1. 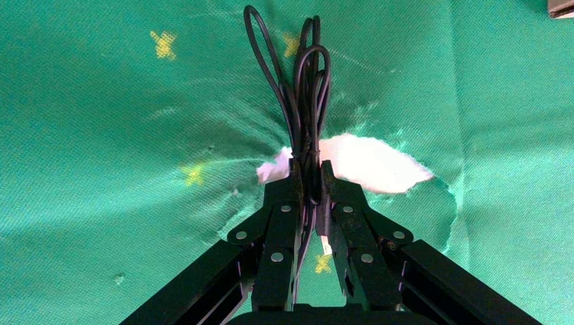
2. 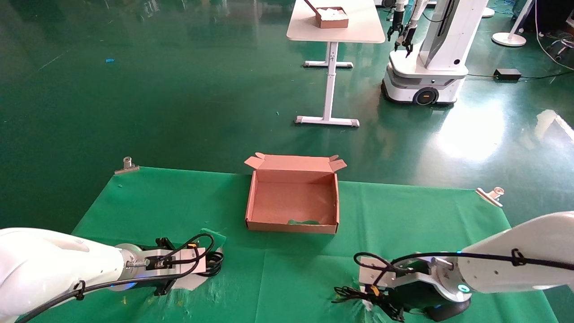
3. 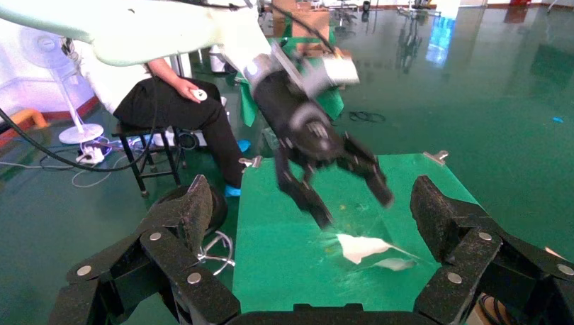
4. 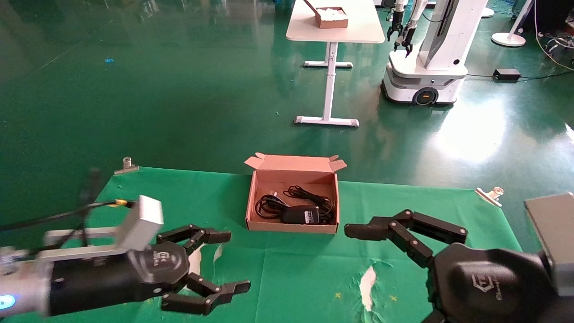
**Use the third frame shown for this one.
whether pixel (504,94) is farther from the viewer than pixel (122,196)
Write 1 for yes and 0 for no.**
1

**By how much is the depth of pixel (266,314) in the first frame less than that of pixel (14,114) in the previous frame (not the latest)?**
253.9 cm

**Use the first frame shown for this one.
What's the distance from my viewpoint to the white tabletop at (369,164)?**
~17.2 cm

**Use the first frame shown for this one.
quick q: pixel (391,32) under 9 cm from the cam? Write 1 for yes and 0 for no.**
0

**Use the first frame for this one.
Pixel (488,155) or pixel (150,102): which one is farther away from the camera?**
pixel (488,155)

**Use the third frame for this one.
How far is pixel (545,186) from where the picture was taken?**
~191.0 cm

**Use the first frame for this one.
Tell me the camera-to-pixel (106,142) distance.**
~15.3 cm

